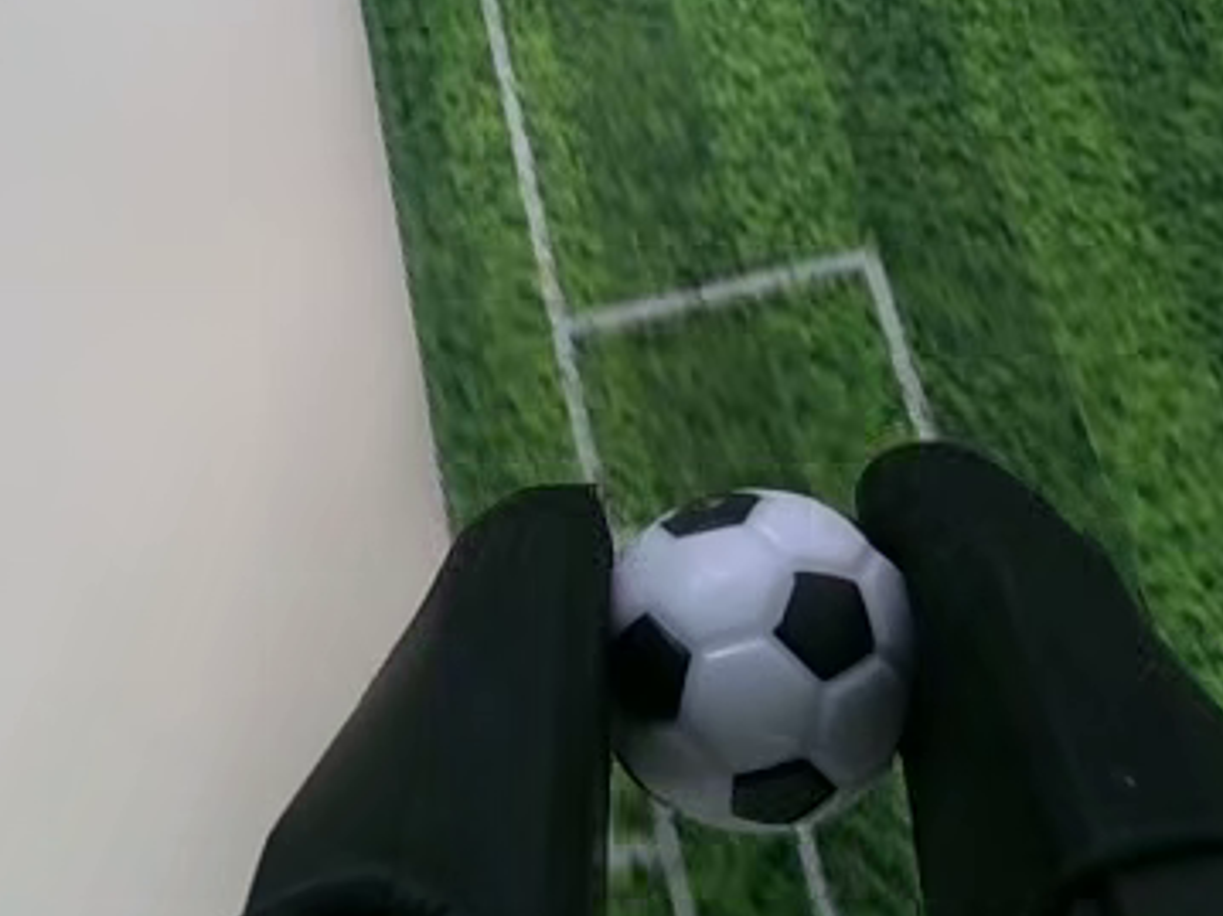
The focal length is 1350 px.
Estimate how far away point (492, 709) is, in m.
0.071
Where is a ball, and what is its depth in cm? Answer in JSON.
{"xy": [757, 655], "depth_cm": 8.1}
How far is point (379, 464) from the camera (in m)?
0.128
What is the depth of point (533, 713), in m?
0.071
